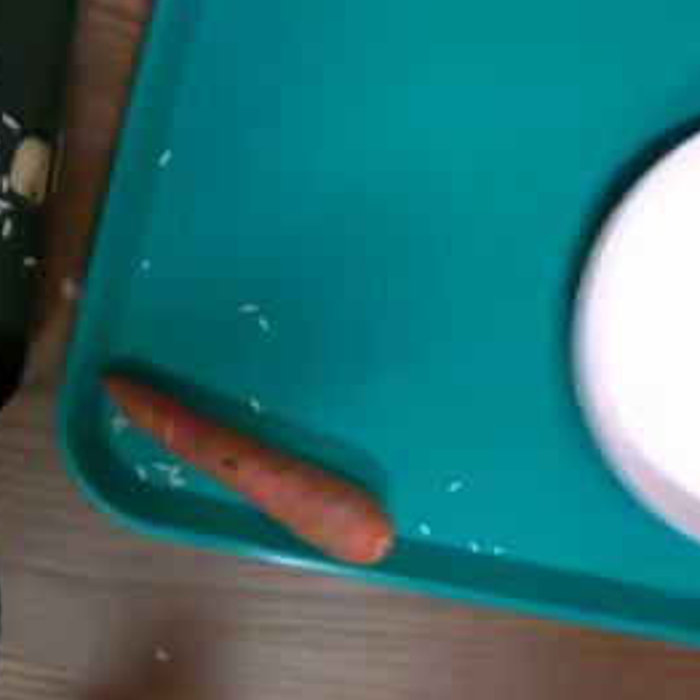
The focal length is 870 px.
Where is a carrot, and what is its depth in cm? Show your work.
Pixel: (247, 471)
Endpoints: (117, 407), (392, 544)
Size in pixels = sqrt((392 - 117)**2 + (544 - 407)**2) = 307 px
Real size ~ 11.7 cm
Distance from the camera = focal length * real size / size in pixels = 870 * 11.7 / 307 = 33.2 cm
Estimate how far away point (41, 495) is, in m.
0.340
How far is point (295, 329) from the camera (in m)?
0.346
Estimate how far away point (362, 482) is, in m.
0.360
